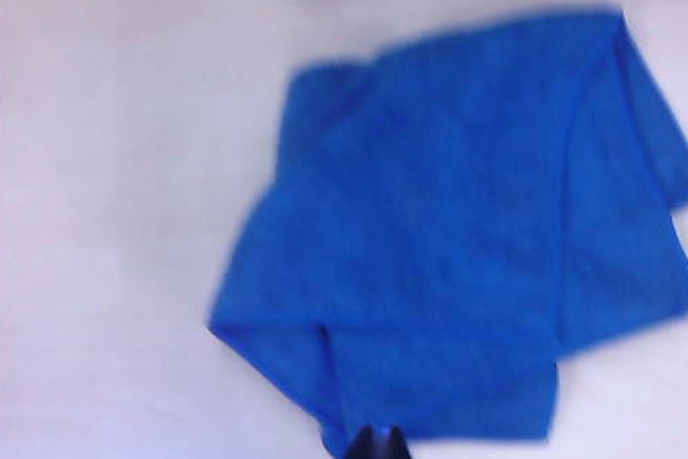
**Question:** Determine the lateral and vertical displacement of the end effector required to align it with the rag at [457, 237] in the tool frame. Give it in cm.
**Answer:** 1.5 centimetres to the right; 9.0 centimetres down

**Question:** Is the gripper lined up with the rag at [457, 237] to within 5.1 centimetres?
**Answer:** No

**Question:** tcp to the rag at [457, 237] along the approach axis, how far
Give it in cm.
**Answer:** 17.7 centimetres

